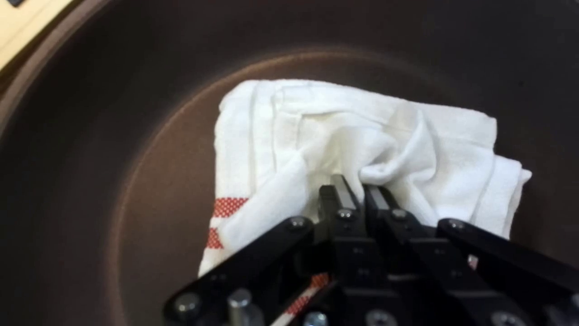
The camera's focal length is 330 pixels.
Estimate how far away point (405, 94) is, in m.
0.184
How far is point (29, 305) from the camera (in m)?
0.160
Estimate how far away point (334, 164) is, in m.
0.155
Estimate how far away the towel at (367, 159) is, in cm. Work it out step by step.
Physical size ~ 13.2 cm
Opposite edges: (215, 178), (493, 144)
Apparent size = sqrt((493 - 215)**2 + (178 - 144)**2) = 280 px
Distance = focal length * physical size / apparent size = 330 * 13.2 / 280 = 15.6 cm
